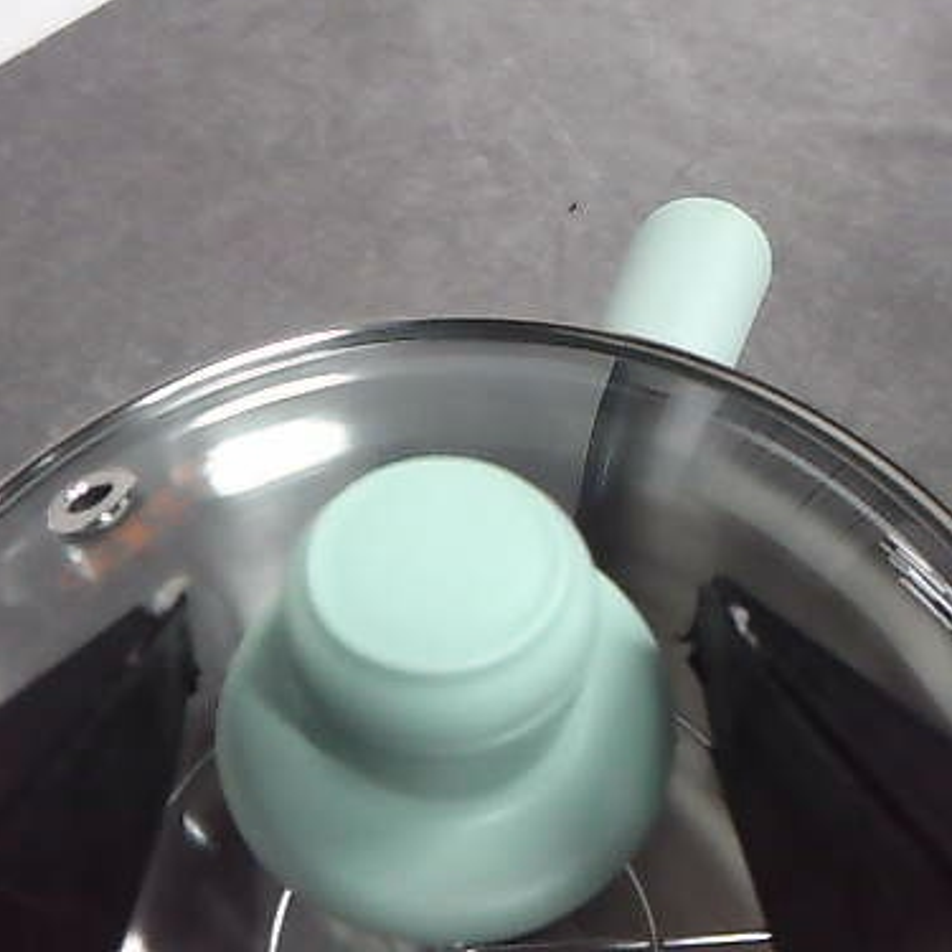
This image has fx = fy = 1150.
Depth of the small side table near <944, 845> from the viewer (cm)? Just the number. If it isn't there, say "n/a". n/a
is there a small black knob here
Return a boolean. False
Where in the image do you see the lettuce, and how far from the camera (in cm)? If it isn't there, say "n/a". n/a
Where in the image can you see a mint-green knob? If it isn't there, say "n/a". <450, 727>
